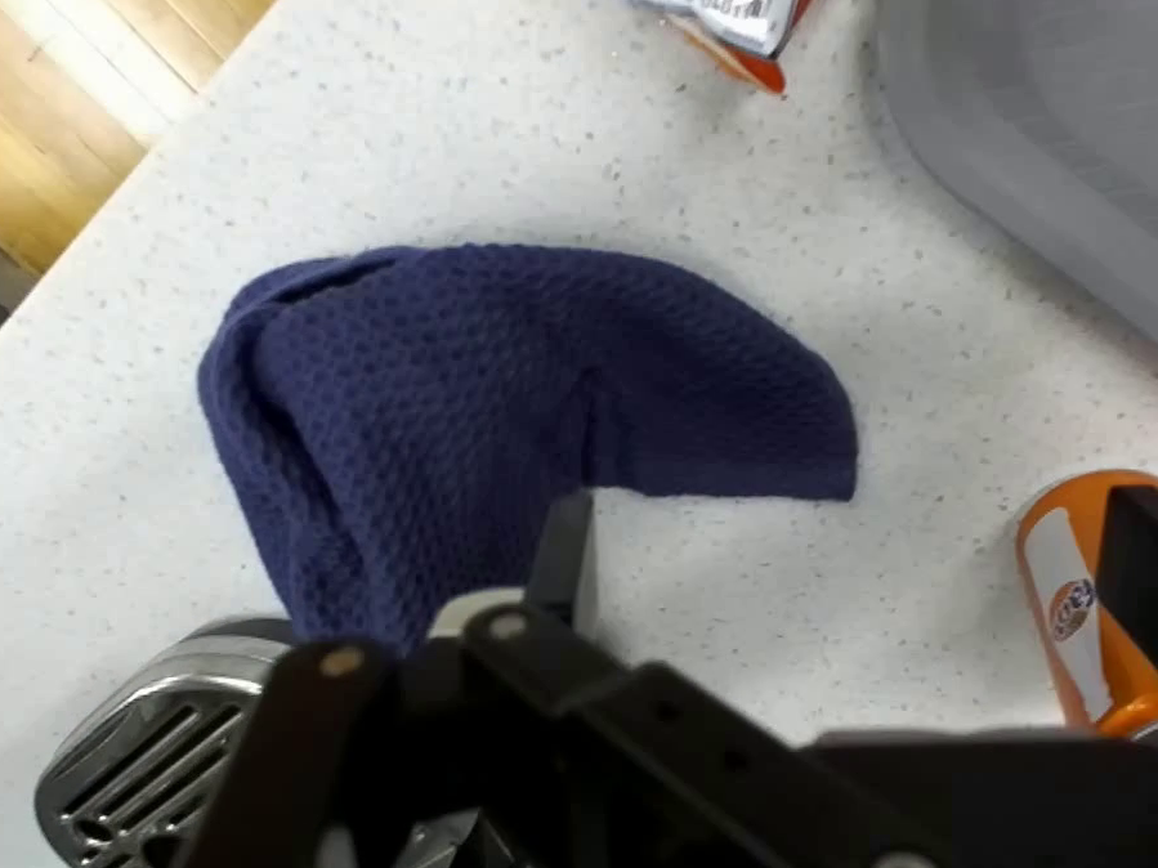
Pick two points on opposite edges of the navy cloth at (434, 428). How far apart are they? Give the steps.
Real span: about 16.3 cm
Opposite edges: (238, 497), (759, 314)
Span in pixels = sqrt((759 - 238)^2 + (497 - 314)^2) = 552 px
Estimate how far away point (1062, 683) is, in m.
0.262
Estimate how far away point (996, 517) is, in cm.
32.1
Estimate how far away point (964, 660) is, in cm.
35.5
